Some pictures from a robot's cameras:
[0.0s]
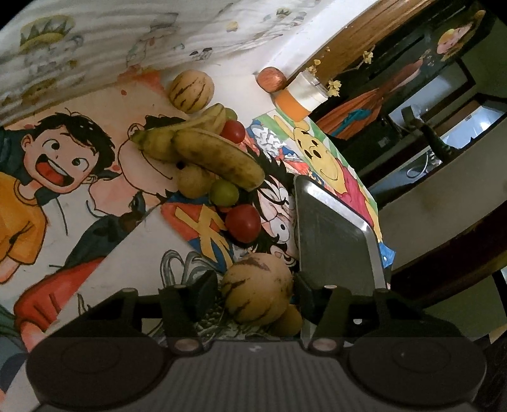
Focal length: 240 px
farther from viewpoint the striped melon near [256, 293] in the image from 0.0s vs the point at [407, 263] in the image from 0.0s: The point at [407, 263] in the image from 0.0s
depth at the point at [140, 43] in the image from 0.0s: 0.133 metres
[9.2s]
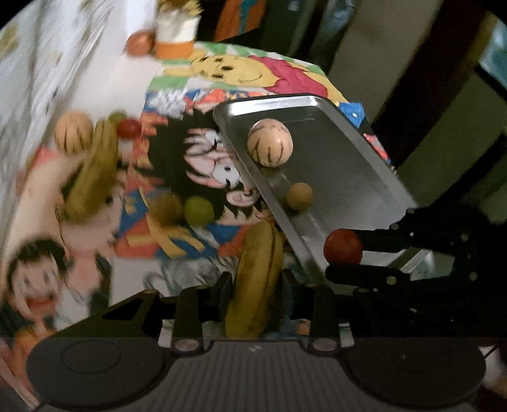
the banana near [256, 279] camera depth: 0.132 metres
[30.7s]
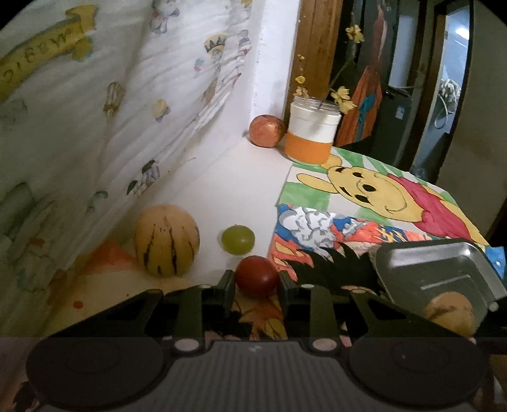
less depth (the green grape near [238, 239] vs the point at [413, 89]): The green grape near [238, 239]
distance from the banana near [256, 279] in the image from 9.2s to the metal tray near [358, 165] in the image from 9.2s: 0.246 metres
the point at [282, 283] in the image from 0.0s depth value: 0.149 metres
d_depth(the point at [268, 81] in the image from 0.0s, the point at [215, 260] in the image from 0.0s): 0.285 metres
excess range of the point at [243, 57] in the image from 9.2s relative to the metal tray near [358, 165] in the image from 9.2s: 0.124 metres
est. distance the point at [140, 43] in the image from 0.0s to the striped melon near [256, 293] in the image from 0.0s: 0.211 metres
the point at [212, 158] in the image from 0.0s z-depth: 0.176 metres
